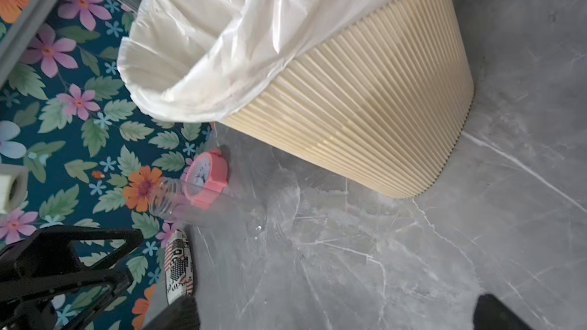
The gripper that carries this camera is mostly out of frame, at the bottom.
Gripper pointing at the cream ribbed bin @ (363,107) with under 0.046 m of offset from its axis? yes
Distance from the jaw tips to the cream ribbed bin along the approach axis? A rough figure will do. In the gripper's forward direction, the gap from the tips to the cream ribbed bin measures 0.14 m.
